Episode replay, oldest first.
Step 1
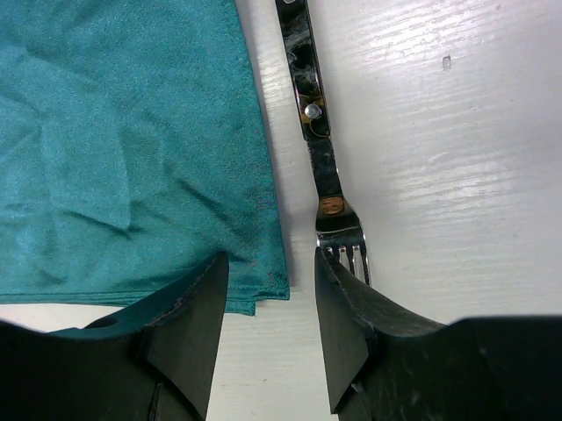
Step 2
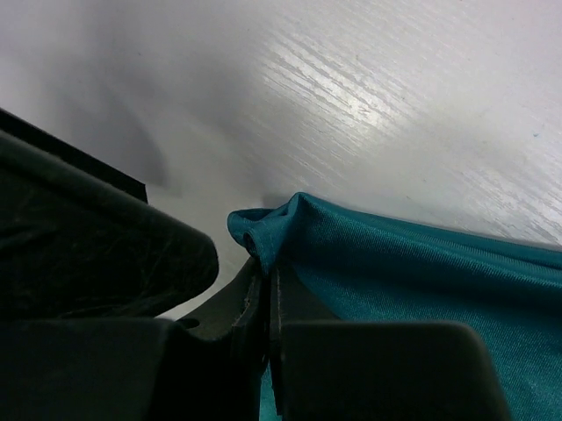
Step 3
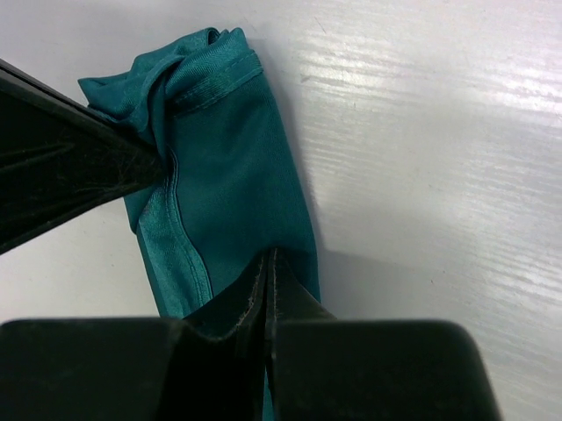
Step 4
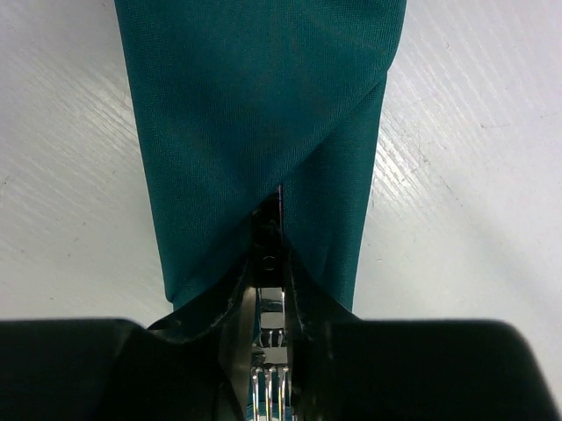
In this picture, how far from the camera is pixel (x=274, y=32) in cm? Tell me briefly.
About 11.3 cm.
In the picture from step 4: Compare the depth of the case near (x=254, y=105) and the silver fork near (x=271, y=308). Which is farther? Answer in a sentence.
It would be the silver fork.
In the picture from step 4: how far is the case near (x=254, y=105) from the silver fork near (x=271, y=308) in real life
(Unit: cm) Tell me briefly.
About 8.0 cm apart.
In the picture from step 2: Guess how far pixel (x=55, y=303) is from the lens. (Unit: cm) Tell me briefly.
6.3 cm from the camera.
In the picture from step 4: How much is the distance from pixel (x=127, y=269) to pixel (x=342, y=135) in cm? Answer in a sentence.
It comes to 10.8 cm.
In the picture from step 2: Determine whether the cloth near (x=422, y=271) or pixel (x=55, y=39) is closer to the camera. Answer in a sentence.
The cloth near (x=422, y=271) is the nearer one.
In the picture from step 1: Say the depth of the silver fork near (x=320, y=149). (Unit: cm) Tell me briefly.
Depth: 15.6 cm.
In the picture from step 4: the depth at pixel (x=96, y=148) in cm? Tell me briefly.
Maybe 12.8 cm.
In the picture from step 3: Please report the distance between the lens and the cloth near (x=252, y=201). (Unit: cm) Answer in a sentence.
The depth is 14.5 cm.
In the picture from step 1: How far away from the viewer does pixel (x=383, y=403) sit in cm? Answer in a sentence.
I'd estimate 6.1 cm.
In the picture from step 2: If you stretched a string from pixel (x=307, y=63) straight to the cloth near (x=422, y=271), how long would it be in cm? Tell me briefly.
approx 9.3 cm
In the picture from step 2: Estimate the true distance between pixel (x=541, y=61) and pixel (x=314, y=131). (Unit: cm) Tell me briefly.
Estimated: 8.0 cm.
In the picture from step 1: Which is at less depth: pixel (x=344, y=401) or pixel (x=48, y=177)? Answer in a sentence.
Pixel (x=344, y=401) is nearer the lens.
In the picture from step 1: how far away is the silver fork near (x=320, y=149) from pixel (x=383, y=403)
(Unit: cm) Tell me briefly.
Estimated: 11.3 cm.
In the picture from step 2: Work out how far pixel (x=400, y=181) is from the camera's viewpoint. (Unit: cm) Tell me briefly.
Estimated at 13.5 cm.
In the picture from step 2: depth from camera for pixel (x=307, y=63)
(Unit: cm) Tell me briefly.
Somewhere near 13.8 cm.
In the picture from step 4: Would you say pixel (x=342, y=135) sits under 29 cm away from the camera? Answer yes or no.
Yes.
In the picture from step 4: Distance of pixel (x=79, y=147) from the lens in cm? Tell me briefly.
About 12.7 cm.
